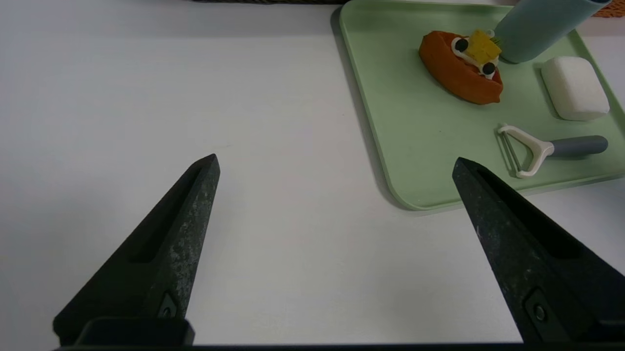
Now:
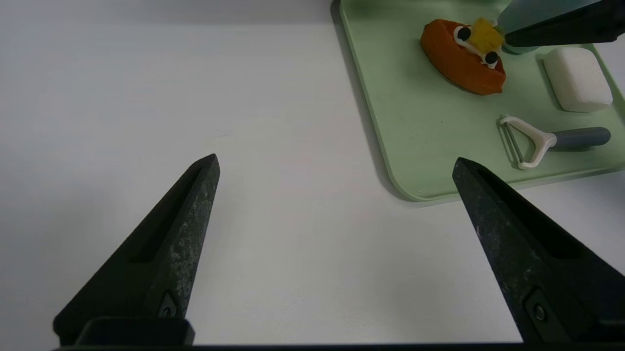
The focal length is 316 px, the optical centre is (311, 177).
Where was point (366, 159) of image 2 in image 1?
[366, 168]
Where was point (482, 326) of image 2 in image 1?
[480, 334]
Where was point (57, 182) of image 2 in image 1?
[64, 193]
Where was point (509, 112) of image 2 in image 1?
[507, 121]
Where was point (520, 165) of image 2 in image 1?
[518, 173]
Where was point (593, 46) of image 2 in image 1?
[590, 54]
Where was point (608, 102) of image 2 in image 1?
[605, 111]
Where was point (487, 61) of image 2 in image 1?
[484, 72]
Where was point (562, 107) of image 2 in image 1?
[560, 116]
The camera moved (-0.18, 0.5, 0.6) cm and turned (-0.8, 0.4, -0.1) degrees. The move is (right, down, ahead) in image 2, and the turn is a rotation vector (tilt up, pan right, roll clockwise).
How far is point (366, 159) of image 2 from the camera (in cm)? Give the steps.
Same point in image 1: (366, 168)
Lens distortion: small
Without the rotation = (366, 168) rotated by (0.8, -0.4, 0.1) degrees = (364, 164)
Shift in y = 164 - 159 = 5 px, too small to triangulate
Estimated depth ≈ 31.1 cm
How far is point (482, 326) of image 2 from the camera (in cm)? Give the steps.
Same point in image 1: (480, 334)
Lens distortion: small
Without the rotation = (480, 334) rotated by (0.8, -0.4, 0.1) degrees = (476, 328)
Shift in x = 476 - 482 = -6 px, too small to triangulate
Estimated depth ≈ 27.9 cm
